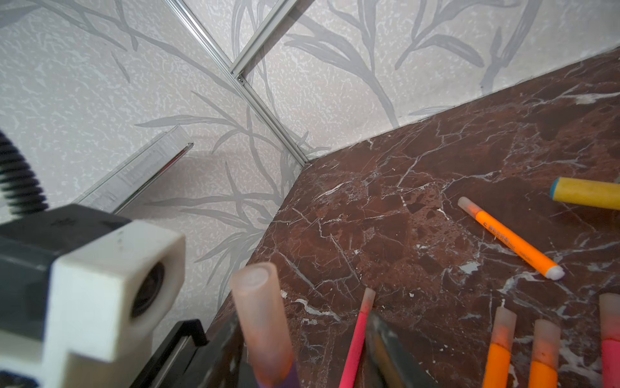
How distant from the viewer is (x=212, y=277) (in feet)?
2.146

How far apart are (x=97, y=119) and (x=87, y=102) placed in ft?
0.135

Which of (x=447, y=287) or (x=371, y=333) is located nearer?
(x=371, y=333)

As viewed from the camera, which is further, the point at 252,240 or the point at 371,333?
the point at 252,240

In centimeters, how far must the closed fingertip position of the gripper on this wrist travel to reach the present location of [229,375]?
3.1

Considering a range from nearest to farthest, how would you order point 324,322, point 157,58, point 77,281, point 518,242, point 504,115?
point 77,281 → point 518,242 → point 324,322 → point 504,115 → point 157,58

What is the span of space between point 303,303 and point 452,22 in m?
0.588

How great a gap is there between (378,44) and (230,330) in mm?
611

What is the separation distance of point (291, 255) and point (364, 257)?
0.204 metres

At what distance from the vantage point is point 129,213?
1.792ft

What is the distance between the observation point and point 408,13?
0.449 m

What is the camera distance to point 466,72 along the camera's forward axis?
471 millimetres

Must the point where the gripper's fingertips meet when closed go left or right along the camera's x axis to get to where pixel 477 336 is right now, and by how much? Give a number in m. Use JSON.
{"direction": "right", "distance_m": 0.187}

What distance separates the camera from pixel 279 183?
84.6 cm

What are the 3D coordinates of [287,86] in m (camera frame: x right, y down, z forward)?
(-0.047, -0.332, 0.706)

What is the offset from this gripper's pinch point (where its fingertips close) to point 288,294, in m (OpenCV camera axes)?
(-0.028, 0.141, 0.360)

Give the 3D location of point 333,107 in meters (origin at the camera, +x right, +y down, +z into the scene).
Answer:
(0.098, -0.260, 0.685)

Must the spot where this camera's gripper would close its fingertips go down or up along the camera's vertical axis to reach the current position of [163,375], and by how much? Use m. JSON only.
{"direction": "down", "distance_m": 0.038}

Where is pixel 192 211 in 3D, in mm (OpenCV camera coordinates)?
(-320, 43, 640)

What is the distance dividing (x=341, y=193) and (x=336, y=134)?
270 millimetres

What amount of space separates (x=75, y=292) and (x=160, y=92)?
2.369ft

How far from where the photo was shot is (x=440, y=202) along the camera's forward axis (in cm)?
35.8

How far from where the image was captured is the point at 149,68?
606mm

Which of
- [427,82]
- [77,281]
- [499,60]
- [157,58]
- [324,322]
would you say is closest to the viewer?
[77,281]

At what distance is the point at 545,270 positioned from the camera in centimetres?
22.0

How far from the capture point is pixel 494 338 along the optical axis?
21.3 cm

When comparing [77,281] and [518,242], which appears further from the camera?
[518,242]
